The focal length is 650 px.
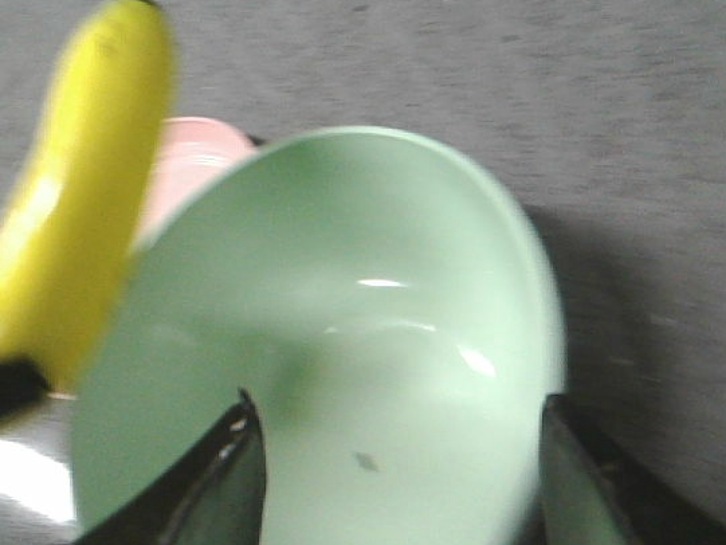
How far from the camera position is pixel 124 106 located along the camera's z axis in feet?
0.704

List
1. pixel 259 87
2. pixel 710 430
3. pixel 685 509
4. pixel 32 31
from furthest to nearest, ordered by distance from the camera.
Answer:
1. pixel 32 31
2. pixel 259 87
3. pixel 710 430
4. pixel 685 509

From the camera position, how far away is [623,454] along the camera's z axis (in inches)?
3.49

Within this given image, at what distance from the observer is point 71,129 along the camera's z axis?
0.211 m

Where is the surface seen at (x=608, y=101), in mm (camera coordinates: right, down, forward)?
(130, -91, 343)

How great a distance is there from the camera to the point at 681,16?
0.350 metres

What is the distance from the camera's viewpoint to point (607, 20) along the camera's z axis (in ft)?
1.218

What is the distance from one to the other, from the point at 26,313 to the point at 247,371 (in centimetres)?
12.0

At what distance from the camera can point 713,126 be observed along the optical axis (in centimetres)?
30.9

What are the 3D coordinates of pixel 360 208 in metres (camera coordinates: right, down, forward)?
(-0.001, -0.028, 0.286)

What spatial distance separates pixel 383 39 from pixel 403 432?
28.5cm

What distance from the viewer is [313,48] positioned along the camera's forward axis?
48.5cm

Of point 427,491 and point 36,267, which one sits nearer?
point 36,267

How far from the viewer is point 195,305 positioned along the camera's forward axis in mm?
309

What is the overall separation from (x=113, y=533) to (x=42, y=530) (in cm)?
35.6

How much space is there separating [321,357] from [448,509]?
3.80 inches

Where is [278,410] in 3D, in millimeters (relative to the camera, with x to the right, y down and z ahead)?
(-40, 65, 313)

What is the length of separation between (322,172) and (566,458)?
203 millimetres

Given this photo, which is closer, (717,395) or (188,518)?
(188,518)

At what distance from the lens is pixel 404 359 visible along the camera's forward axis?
11.95 inches

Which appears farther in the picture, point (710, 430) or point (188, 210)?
point (188, 210)

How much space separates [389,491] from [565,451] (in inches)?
7.42

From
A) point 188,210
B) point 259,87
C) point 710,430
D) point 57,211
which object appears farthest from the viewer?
point 259,87
